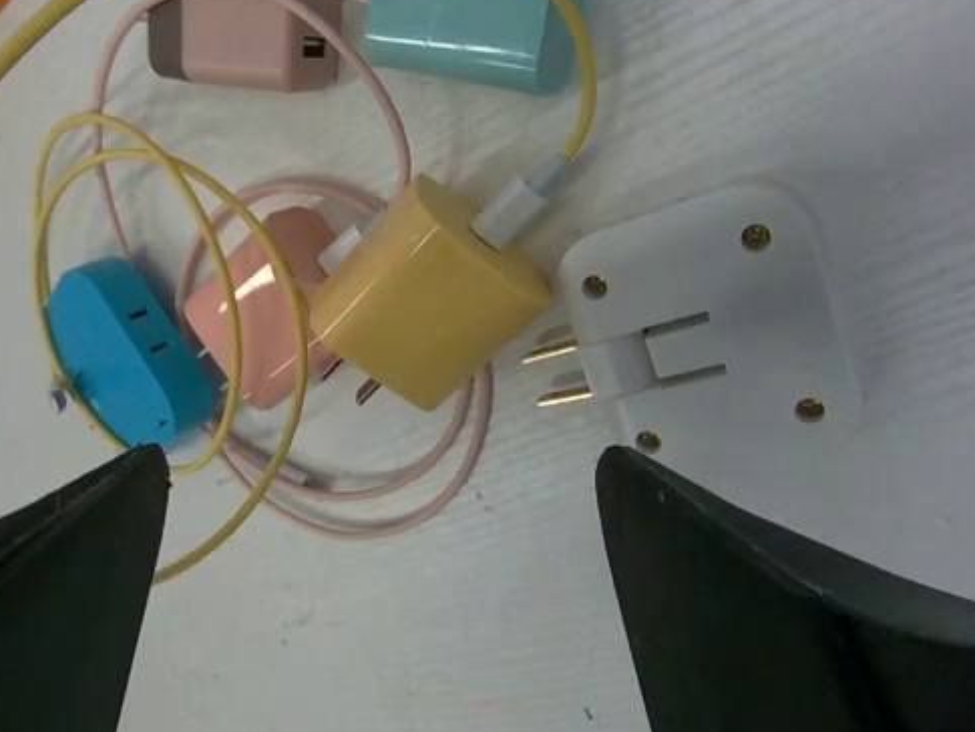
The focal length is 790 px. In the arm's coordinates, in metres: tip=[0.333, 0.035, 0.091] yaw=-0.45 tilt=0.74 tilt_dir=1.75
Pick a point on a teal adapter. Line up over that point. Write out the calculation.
Teal adapter: at (455, 11)
Where the gripper would land: (518, 364)
Offset right in the image ≈ -0.008 m
Offset up in the image ≈ 0.085 m
Image right, in the arm's axes = (cos(yaw), sin(yaw)) = (cos(-0.45), sin(-0.45)) = (0.900, -0.435)
Image up, in the arm's axes = (-sin(yaw), cos(yaw)) = (0.435, 0.900)
Move = offset right × image right + offset up × image up = -0.008 × (0.900, -0.435) + 0.085 × (0.435, 0.900) = (0.030, 0.080) m
Target = tip + move = (0.333, 0.035) + (0.030, 0.080) = (0.363, 0.115) m
Distance to move = √(0.030² + 0.080²) = 0.085 m
Lined up to begin with (within 0.02 m)? 0.085 ≥ 0.02, so no
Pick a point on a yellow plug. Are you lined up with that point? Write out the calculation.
Yellow plug: at (423, 302)
Where the gripper would land: (518, 364)
Offset right in the image ≈ -0.012 m
Offset up in the image ≈ 0.022 m
Image right, in the arm's axes = (cos(yaw), sin(yaw)) = (cos(-0.45), sin(-0.45)) = (0.900, -0.435)
Image up, in the arm's axes = (-sin(yaw), cos(yaw)) = (0.435, 0.900)
Move = offset right × image right + offset up × image up = -0.012 × (0.900, -0.435) + 0.022 × (0.435, 0.900) = (-0.001, 0.025) m
Target = tip + move = (0.333, 0.035) + (-0.001, 0.025) = (0.332, 0.060) m
Distance to move = √((-0.001)² + 0.025²) = 0.025 m
Lined up (within 0.02 m)? 0.025 ≥ 0.02, so no
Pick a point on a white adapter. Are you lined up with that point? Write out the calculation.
White adapter: at (708, 346)
Where the gripper would land: (518, 364)
Offset right in the image ≈ 0.049 m
Offset up in the image ≈ 0.015 m
Image right, in the arm's axes = (cos(yaw), sin(yaw)) = (cos(-0.45), sin(-0.45)) = (0.900, -0.435)
Image up, in the arm's axes = (-sin(yaw), cos(yaw)) = (0.435, 0.900)
Move = offset right × image right + offset up × image up = 0.049 × (0.900, -0.435) + 0.015 × (0.435, 0.900) = (0.051, -0.008) m
Target = tip + move = (0.333, 0.035) + (0.051, -0.008) = (0.384, 0.027) m
Distance to move = √(0.051² + (-0.008)²) = 0.052 m
Lined up (within 0.02 m)? 0.052 ≥ 0.02, so no
